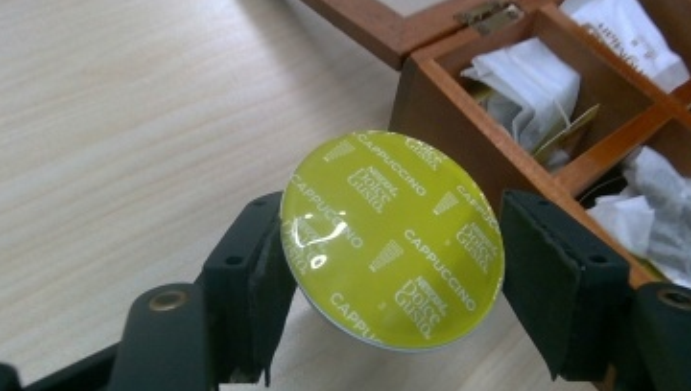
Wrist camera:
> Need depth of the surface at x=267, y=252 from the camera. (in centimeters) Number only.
8.0
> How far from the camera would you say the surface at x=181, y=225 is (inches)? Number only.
6.4
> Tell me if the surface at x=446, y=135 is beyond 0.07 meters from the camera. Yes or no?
yes
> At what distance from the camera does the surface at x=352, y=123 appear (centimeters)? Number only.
19.1
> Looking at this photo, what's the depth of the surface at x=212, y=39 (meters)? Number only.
0.210
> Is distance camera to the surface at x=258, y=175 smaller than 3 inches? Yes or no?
no
